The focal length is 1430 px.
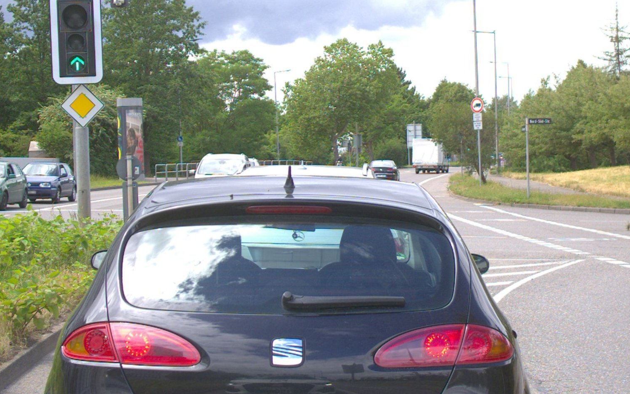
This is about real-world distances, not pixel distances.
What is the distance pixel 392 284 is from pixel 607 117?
74.6 meters

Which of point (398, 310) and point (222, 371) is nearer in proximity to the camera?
point (222, 371)

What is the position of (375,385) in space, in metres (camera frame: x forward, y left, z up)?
(4.65, -0.19, -0.61)

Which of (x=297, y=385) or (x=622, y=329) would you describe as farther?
(x=622, y=329)

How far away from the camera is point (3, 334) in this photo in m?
10.1

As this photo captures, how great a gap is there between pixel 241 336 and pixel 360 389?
42 centimetres

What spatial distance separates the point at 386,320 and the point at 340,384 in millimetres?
252

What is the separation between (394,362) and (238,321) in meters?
0.64

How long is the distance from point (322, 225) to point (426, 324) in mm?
621

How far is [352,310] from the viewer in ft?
17.0

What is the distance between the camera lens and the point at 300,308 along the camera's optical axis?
16.6 ft

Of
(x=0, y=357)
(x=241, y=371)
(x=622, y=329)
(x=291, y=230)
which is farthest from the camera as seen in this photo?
(x=622, y=329)

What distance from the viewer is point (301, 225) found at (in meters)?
4.97

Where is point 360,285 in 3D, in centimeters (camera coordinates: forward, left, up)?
(535, -17, -33)

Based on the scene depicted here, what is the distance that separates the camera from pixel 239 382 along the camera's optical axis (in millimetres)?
4524

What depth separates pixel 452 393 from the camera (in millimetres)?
4613

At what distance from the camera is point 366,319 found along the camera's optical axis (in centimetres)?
470

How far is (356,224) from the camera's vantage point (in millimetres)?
4837

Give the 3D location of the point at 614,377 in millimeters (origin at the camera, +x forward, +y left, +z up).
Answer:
(10340, -2155, -1292)

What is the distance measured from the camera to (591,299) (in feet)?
53.1

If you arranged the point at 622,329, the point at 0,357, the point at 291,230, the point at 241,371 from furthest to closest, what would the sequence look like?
1. the point at 622,329
2. the point at 0,357
3. the point at 291,230
4. the point at 241,371

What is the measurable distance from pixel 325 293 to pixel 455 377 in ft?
2.58

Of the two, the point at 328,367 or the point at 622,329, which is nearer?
the point at 328,367
